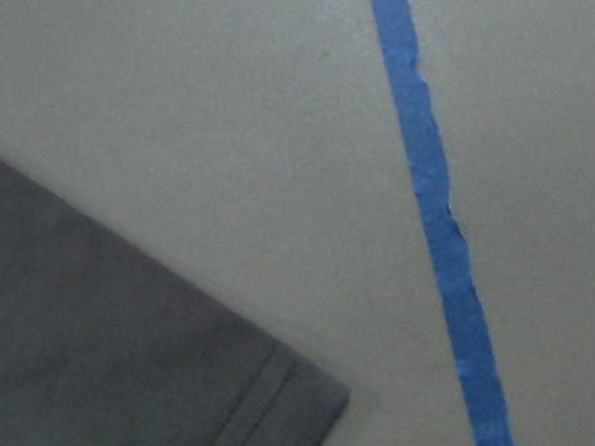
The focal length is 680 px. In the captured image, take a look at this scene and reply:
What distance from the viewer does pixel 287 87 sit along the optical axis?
0.19 meters

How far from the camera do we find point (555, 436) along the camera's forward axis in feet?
0.59

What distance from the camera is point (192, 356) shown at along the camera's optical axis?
18.6 centimetres

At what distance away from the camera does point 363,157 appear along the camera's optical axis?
7.42 inches

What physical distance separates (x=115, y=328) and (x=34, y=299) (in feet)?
0.08

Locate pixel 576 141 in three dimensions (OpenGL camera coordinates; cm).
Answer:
(7.4, 2.2, -18.7)

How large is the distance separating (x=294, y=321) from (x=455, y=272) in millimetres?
44

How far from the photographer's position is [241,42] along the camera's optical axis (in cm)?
19.2

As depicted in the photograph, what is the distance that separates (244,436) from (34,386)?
0.195 ft

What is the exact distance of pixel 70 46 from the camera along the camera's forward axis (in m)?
0.19

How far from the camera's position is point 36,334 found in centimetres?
18.8

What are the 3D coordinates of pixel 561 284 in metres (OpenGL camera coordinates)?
(0.068, -0.016, -0.184)

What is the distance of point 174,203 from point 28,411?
7.0cm

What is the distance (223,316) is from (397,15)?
97mm

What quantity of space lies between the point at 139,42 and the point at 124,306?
0.249 feet

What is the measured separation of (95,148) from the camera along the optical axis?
19.1 cm

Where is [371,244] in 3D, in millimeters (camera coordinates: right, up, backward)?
(20, -6, -187)

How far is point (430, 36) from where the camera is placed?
0.19m
